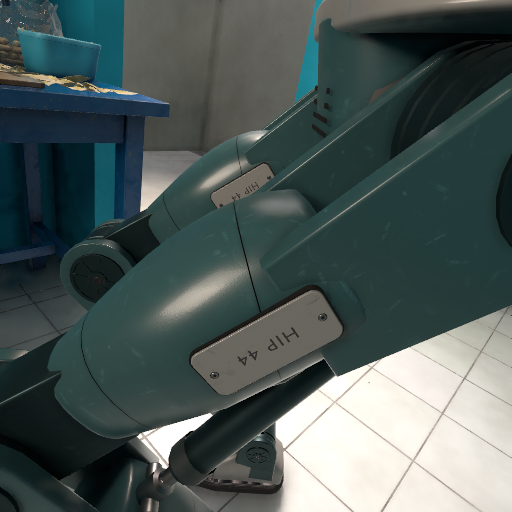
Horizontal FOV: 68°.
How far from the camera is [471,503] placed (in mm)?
745

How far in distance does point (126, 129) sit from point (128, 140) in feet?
0.064

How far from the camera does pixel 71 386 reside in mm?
223

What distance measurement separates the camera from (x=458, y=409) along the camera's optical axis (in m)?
0.975

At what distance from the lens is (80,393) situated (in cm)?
22.2

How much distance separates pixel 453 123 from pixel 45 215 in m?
1.309

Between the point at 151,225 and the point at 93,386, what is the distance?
0.291 metres

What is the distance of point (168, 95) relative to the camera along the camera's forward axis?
2812 mm

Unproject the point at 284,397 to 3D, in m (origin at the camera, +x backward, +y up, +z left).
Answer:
(-0.270, -0.101, -0.020)

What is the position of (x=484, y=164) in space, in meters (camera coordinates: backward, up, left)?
(-0.166, 0.040, -0.100)

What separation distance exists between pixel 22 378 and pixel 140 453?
0.157 m

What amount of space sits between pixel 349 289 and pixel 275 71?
107.61 inches

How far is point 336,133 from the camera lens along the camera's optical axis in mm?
246

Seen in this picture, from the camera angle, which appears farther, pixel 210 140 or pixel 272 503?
pixel 210 140

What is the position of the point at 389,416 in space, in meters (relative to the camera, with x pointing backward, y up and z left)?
(-0.911, -0.387, -0.322)

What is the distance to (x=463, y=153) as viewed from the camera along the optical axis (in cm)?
16.3

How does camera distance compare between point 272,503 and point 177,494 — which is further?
point 272,503

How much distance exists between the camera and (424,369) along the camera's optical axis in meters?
1.098

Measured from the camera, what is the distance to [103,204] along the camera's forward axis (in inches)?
41.69

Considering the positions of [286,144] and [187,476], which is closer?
[187,476]

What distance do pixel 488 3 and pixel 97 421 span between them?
0.301m

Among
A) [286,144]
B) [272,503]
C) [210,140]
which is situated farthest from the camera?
[210,140]

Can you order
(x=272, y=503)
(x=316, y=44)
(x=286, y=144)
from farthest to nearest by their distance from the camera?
(x=316, y=44)
(x=272, y=503)
(x=286, y=144)
